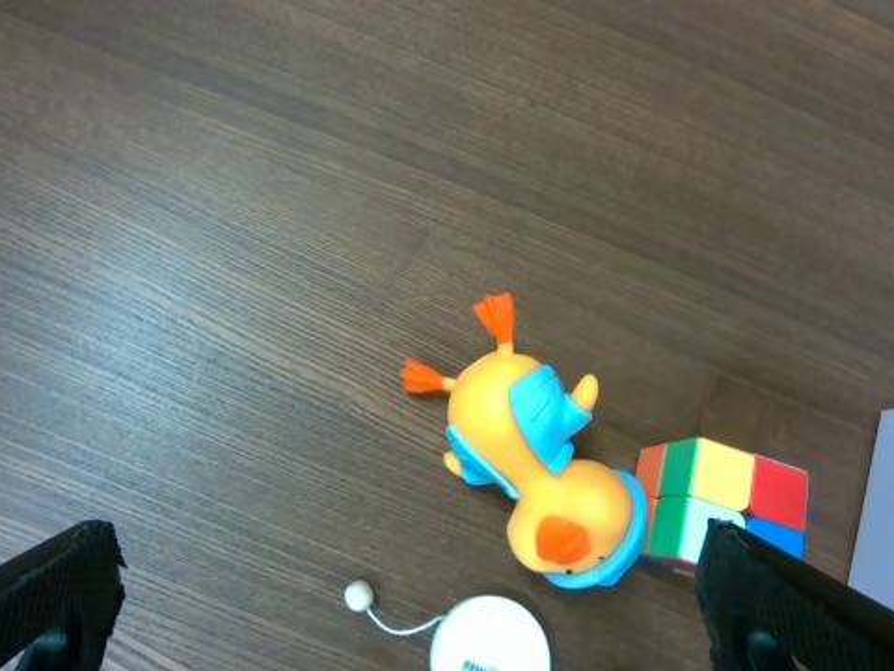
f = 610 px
**Question:** How distant is the multicoloured cube from the gripper fingertips?
A: 7.4 inches
B: 2.0 inches
C: 3.8 inches
**Answer:** A: 7.4 inches

